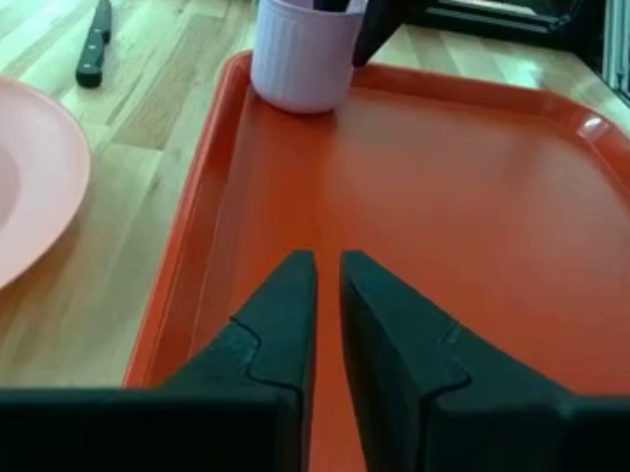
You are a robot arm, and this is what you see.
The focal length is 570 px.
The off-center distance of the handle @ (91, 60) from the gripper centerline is 17.6 cm to the left.
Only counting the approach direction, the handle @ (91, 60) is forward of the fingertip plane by 39.3 cm.
